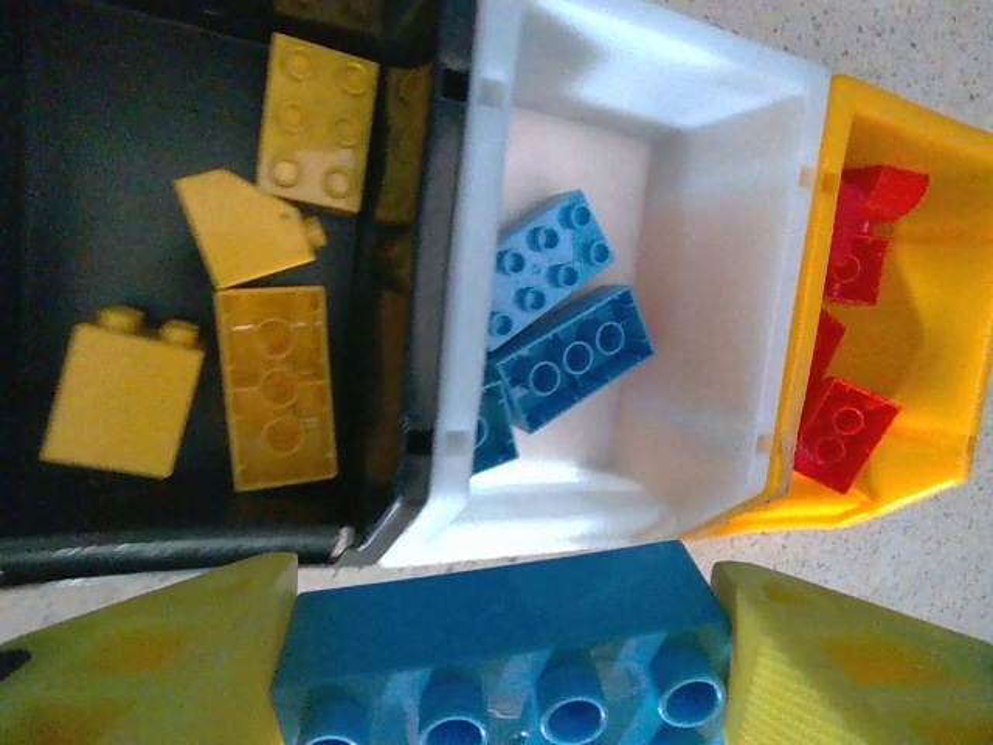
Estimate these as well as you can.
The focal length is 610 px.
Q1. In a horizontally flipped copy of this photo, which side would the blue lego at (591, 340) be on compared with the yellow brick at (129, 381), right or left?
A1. left

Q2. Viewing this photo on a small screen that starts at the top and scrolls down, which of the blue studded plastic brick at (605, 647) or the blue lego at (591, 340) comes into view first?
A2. the blue lego

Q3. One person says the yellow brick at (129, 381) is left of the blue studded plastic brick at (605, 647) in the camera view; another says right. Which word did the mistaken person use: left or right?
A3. right

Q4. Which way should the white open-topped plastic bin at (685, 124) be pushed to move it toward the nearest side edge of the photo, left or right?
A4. right

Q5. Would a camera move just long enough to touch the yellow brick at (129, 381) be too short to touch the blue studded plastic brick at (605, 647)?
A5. no

